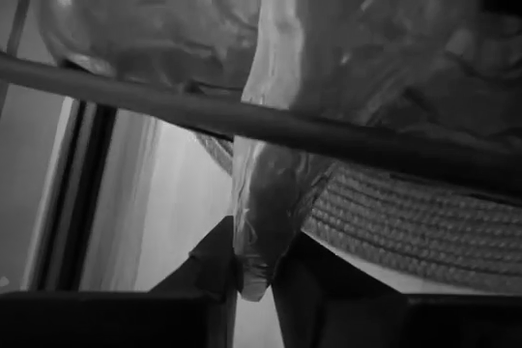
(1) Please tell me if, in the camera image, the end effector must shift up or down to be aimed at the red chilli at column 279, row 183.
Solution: Shift up.
